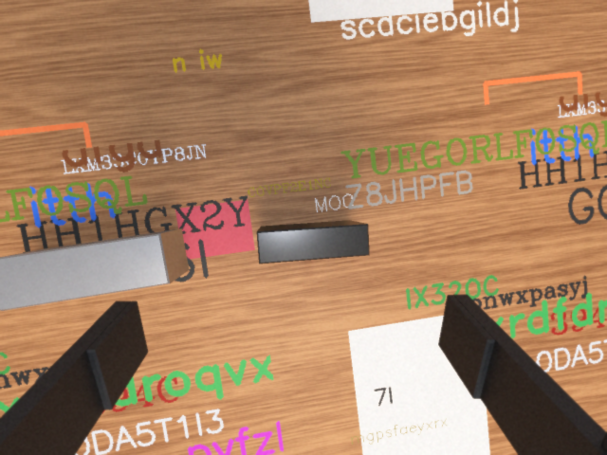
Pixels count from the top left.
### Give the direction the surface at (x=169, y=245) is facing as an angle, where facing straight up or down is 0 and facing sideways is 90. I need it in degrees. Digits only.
90

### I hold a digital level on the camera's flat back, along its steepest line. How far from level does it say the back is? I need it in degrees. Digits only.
6

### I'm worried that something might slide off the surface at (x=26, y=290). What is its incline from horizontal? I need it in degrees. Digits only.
0

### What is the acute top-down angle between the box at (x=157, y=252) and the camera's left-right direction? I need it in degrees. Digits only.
8

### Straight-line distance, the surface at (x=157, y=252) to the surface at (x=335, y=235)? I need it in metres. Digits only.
0.091

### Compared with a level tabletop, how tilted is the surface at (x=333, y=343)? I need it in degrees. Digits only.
0

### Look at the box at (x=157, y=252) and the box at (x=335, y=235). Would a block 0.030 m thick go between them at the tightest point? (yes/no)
yes

